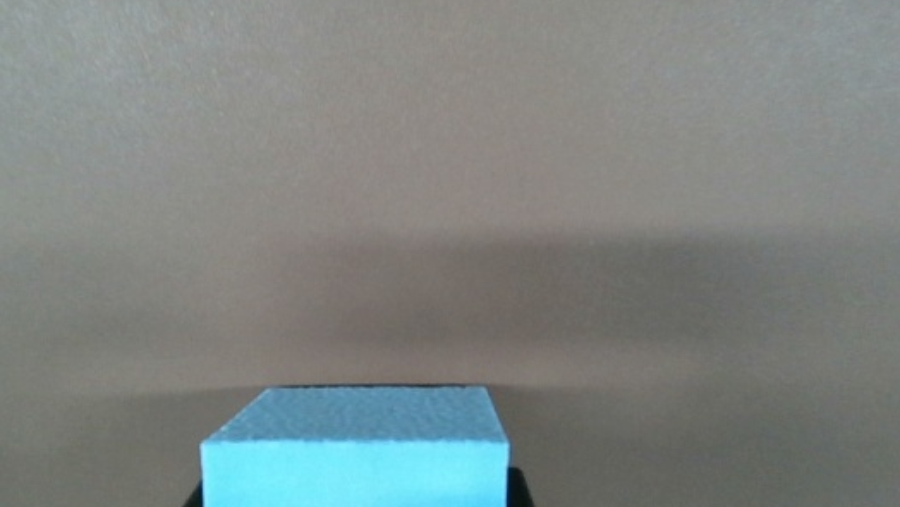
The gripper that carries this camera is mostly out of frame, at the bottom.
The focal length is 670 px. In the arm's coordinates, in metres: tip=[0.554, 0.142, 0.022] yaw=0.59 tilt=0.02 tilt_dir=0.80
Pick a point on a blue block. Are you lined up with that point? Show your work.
Blue block: pixel (356, 470)
Spot straight below the gripper: (371, 499)
Error right in the picture ≈ -0.001 m
Error up in the picture ≈ 0.021 m
Picture right, in the arm's axes = (cos(yaw), sin(yaw)) = (cos(0.59), sin(0.59)) = (0.831, 0.556)
Picture up, in the arm's axes = (-sin(yaw), cos(yaw)) = (-0.556, 0.831)
Move = error right × picture right + error up × picture up = -0.001 × (0.831, 0.556) + 0.021 × (-0.556, 0.831) = (-0.013, 0.017) m
Target = tip + move = (0.554, 0.142) + (-0.013, 0.017) = (0.541, 0.159) m
Length of the move = √((-0.013)² + 0.017²) = 0.021 m
Lined up (within 0.02 m)? 0.021 ≥ 0.02, so no
